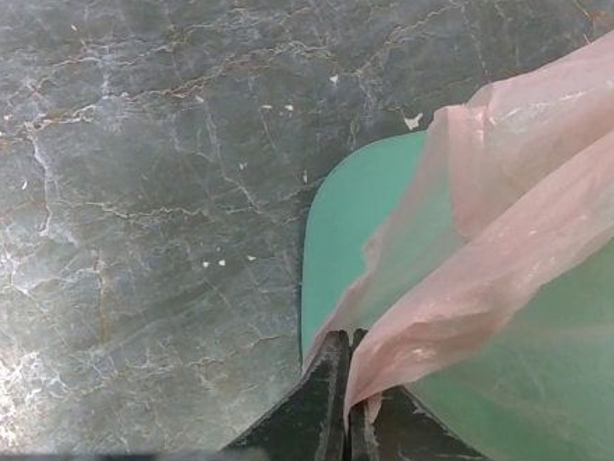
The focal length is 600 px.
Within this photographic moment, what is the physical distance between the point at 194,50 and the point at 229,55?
0.01 metres

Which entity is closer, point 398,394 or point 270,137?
point 398,394

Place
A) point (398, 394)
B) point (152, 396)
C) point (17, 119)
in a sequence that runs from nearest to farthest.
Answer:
point (398, 394), point (17, 119), point (152, 396)

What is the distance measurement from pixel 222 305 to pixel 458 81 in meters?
0.16

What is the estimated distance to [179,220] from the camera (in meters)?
0.27

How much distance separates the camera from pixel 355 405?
0.10 m

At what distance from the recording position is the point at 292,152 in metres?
0.29

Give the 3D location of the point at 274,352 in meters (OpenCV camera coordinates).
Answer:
(-0.016, 0.059, 0.292)

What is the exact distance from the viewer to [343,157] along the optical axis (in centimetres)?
29.5

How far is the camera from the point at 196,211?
0.897ft

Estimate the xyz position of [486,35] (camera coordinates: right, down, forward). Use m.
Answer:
(0.094, -0.102, 0.315)

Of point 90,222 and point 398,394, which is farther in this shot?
point 90,222

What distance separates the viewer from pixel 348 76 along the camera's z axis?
11.49 inches

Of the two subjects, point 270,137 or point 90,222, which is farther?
point 270,137

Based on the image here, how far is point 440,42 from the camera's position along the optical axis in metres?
0.31

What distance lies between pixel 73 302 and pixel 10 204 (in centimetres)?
4.6

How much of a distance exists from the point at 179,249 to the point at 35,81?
0.283 feet

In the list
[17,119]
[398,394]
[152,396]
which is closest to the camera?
[398,394]

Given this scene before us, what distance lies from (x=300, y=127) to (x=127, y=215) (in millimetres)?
87

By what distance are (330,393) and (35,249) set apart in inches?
7.47

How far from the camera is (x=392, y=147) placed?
0.30 metres

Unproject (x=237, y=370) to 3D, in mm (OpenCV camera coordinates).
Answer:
(-32, 67, 286)

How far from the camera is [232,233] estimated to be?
11.01 inches
